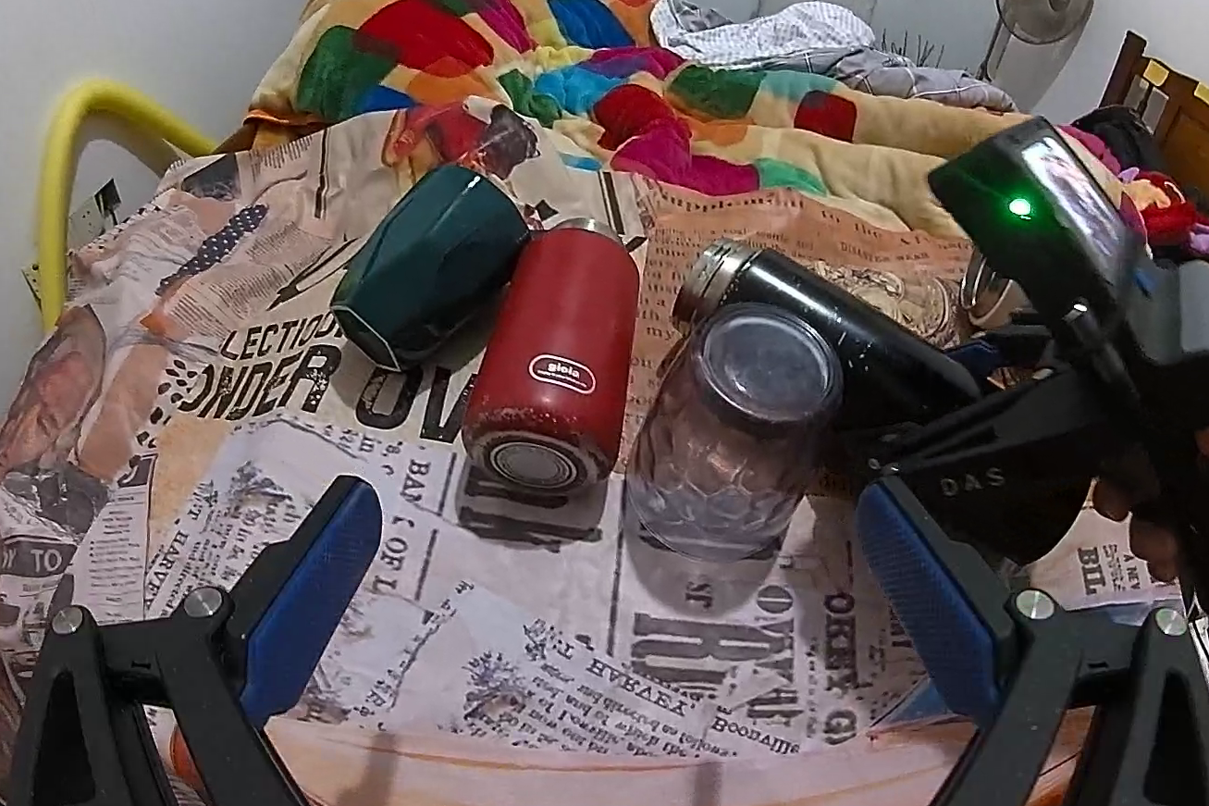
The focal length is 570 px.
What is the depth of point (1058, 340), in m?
0.12
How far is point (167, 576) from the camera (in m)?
0.18
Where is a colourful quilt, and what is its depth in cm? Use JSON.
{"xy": [409, 31], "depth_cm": 59.5}
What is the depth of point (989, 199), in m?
0.13
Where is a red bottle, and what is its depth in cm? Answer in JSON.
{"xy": [542, 424], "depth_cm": 18.7}
